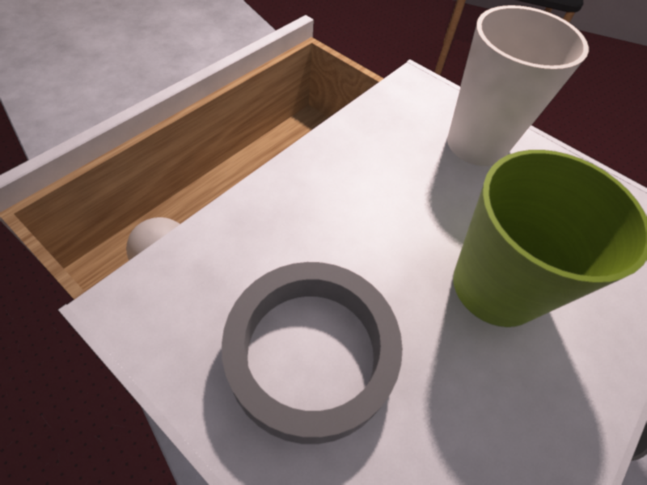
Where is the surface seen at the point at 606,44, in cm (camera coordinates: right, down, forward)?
(149.3, -104.6, 220.9)

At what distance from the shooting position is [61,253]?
386mm

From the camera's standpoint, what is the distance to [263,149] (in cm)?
50.5

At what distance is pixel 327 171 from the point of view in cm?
33.7

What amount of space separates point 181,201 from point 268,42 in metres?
0.19

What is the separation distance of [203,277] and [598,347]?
0.26 metres

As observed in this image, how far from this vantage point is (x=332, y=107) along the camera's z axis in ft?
1.73

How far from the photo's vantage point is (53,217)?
14.03 inches

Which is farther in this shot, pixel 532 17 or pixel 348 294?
pixel 532 17

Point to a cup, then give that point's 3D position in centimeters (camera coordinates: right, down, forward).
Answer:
(509, 82), at (12.3, -10.7, 27.9)

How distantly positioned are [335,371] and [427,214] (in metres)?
0.14

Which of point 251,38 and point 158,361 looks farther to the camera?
point 251,38

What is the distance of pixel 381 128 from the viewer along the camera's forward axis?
370mm

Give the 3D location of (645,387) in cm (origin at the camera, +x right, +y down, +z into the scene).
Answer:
(19.8, 8.9, 25.7)

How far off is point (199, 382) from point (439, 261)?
0.580 ft

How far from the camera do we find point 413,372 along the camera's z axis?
25.2cm

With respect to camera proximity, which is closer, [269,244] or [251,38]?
[269,244]

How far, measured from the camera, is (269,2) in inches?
86.57
